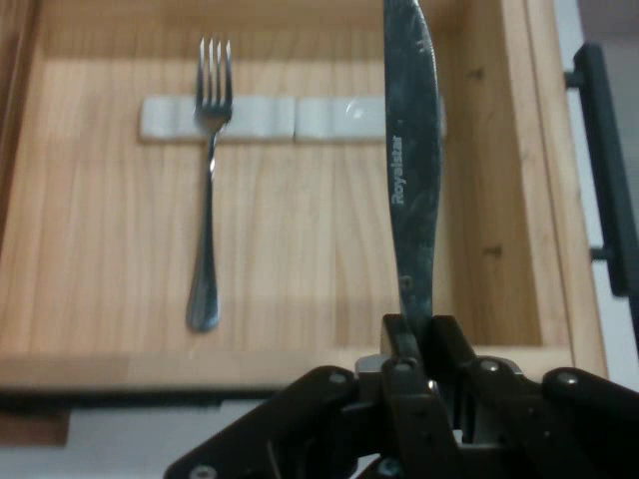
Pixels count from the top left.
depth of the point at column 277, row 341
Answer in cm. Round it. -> ~41 cm
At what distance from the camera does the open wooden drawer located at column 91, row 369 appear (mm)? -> ~305 mm
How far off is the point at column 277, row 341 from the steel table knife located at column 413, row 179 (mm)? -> ~251 mm
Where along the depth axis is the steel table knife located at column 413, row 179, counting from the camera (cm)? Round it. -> ~18 cm
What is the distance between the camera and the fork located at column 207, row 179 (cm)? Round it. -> ~44 cm
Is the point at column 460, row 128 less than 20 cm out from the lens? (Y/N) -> N
